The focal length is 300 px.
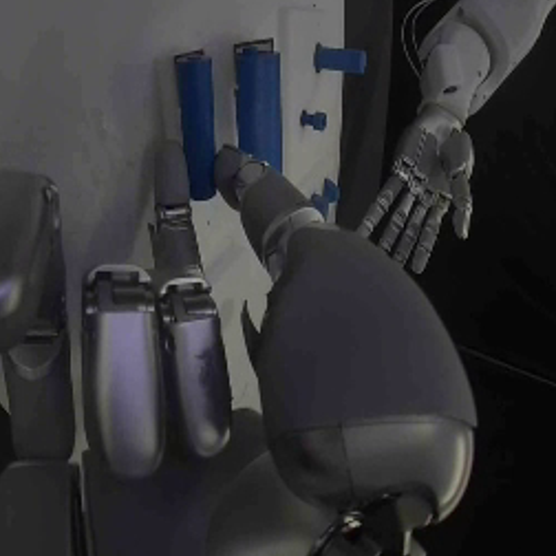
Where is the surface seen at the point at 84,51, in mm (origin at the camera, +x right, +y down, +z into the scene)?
(-71, -68, 82)

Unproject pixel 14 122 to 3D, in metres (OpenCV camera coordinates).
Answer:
(-0.087, -0.040, 0.067)

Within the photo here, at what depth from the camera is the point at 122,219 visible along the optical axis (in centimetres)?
12.0

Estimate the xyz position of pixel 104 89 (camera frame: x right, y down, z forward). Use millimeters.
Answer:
(-68, -60, 94)

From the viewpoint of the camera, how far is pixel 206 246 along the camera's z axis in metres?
0.179

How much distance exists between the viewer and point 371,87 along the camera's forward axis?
1.507ft

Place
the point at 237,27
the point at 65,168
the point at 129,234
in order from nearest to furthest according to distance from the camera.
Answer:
the point at 65,168, the point at 129,234, the point at 237,27

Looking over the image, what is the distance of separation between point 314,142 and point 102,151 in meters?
0.213

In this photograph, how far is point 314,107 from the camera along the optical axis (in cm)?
25.4

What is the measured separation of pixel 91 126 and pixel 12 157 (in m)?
0.033

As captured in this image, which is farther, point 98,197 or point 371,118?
point 371,118

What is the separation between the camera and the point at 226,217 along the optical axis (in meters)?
0.188

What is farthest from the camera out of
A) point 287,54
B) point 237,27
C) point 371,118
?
point 371,118

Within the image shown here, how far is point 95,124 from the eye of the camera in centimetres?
9.6

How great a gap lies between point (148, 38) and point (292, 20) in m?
0.127

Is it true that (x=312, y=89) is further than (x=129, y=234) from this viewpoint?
Yes

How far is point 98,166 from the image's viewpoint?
0.102m

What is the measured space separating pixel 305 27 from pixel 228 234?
15.1 cm

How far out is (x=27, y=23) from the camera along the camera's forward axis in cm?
6.0

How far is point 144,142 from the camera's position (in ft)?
0.390

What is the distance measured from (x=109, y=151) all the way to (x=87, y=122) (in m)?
0.014

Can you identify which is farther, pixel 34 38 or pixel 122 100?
pixel 122 100

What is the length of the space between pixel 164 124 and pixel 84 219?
0.173 feet
